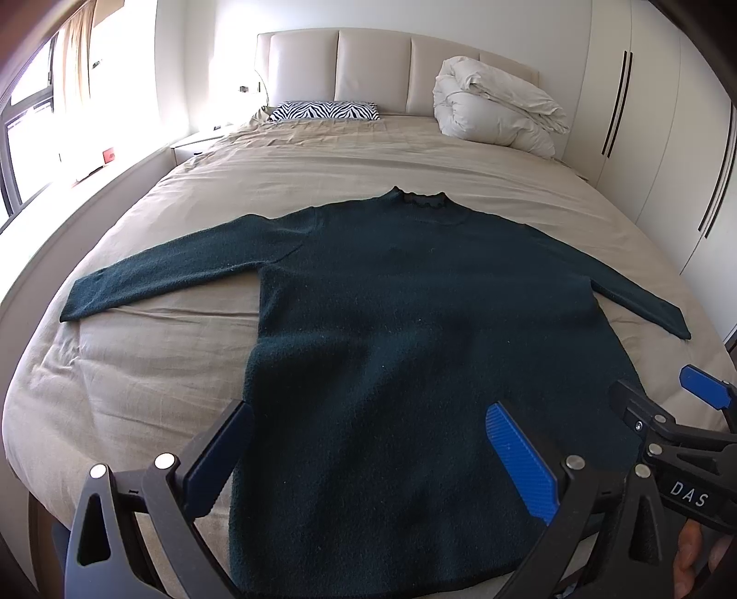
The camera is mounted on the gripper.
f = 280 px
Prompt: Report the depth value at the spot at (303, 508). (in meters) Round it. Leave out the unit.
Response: 0.16

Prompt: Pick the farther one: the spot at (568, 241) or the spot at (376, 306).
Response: spot at (568, 241)

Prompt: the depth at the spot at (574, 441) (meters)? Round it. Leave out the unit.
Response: 0.20

